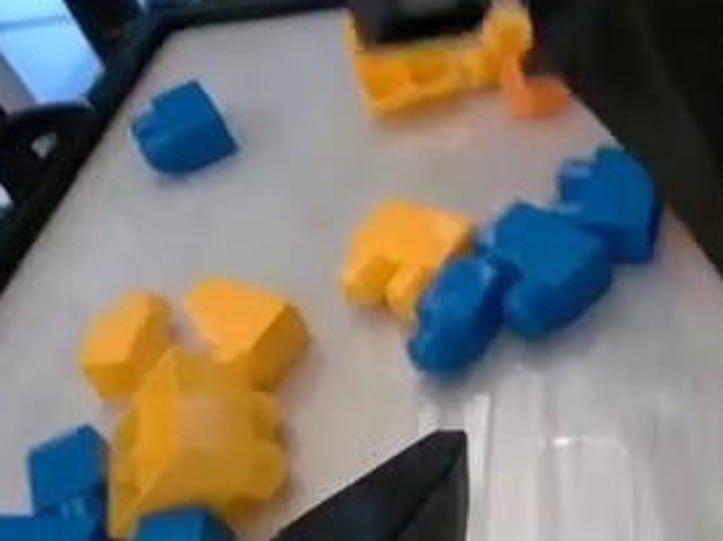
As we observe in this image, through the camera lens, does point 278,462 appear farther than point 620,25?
Yes

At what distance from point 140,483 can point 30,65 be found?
8.951 ft

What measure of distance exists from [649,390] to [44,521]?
27.9 centimetres

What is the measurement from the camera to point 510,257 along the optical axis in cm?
43.5

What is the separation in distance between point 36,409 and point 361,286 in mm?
193

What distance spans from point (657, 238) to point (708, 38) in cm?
30.8

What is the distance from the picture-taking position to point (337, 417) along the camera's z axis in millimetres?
440

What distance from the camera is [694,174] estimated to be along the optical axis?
6.69 inches

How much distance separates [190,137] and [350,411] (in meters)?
0.267

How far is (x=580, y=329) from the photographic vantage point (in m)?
0.428

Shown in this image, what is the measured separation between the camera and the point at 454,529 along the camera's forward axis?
9.3cm

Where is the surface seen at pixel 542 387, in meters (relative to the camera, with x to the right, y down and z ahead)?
(0.089, 0.057, 0.410)

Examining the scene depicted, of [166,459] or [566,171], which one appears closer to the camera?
[166,459]

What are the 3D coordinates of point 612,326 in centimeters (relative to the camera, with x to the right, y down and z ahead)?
(12.7, 2.8, 42.2)

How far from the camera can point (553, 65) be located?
0.181 m

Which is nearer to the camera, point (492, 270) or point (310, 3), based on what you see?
point (492, 270)

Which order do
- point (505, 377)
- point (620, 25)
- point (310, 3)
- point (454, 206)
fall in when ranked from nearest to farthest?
point (620, 25)
point (505, 377)
point (454, 206)
point (310, 3)

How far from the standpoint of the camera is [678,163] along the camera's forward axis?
17.3cm

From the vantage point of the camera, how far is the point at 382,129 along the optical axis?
608mm

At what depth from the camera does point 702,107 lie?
0.160 meters

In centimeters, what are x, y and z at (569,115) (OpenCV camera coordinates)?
(13.7, -10.1, 55.5)

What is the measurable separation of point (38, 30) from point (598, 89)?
3.147 metres

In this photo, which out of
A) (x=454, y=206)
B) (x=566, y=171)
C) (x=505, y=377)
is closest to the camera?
(x=505, y=377)
